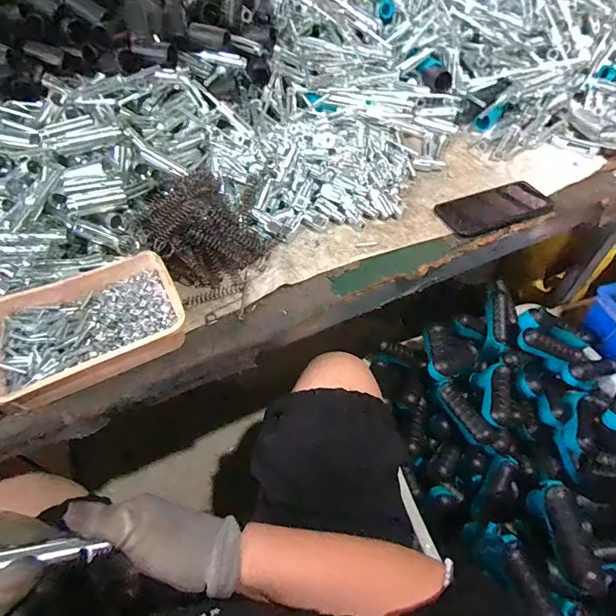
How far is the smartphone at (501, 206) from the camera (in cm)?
60.8
